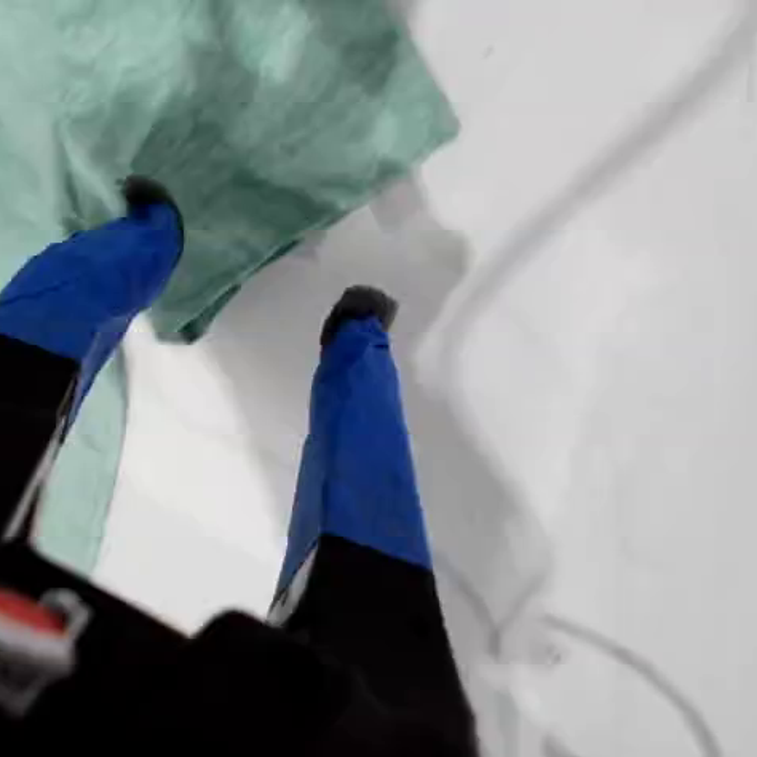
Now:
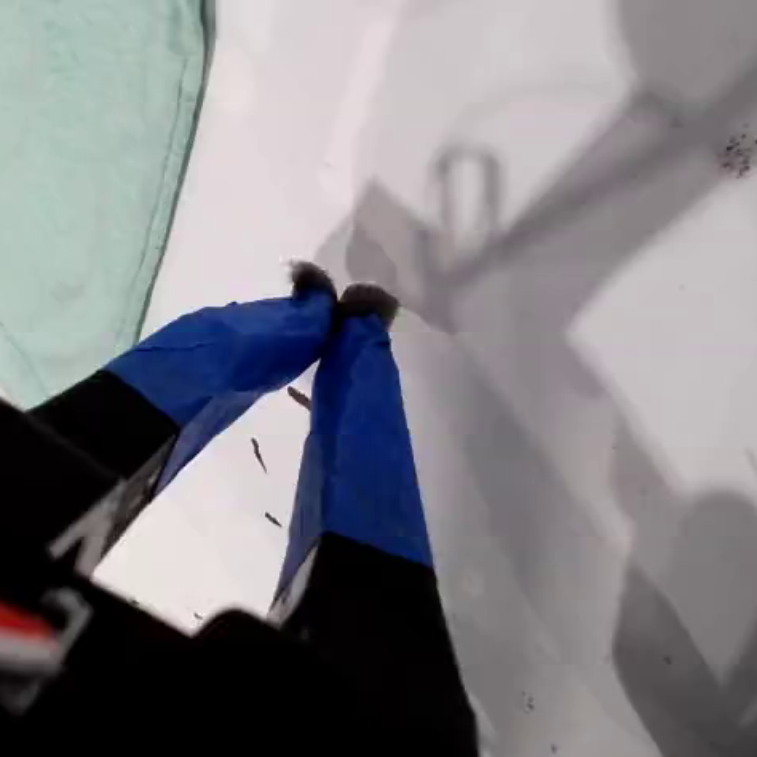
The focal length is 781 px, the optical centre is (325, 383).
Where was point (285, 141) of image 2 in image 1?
[233, 478]
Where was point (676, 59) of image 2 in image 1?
[499, 476]
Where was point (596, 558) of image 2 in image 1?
[486, 705]
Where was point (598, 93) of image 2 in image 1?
[456, 485]
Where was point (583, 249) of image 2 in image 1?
[458, 558]
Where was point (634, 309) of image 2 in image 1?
[492, 587]
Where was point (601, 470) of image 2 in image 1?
[483, 663]
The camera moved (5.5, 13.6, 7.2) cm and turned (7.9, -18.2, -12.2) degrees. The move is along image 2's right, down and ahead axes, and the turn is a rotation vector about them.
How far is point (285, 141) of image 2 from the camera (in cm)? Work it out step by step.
In image 1: (233, 478)
Lens distortion: small
Corrected for the turn = (233, 478) rotated by (-7.9, 18.2, 12.2) degrees = (452, 596)
Disparity in y = 596 − 141 = 455 px
Pixels from centre = 596 − 383 = 213 px
Depth = (focal length × move down − pixels from centre × move ahead) ÷ disparity = (781 × 13.6 − 213 × 7.2) ÷ 455 = (10621.6 − 1533.6) ÷ 455 = 9088 ÷ 455 = 20.0 cm
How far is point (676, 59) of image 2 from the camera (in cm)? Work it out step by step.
In image 1: (499, 476)
Lens distortion: small
Corrected for the turn = (499, 476) rotated by (-7.9, 18.2, 12.2) degrees = (757, 678)
Disparity in y = 678 − 59 = 619 px
Pixels from centre = 678 − 383 = 295 px
Depth = (focal length × move down − pixels from centre × move ahead) ÷ disparity = (781 × 13.6 − 295 × 7.2) ÷ 619 = (10621.6 − 2124) ÷ 619 = 8497.6 ÷ 619 = 13.7 cm
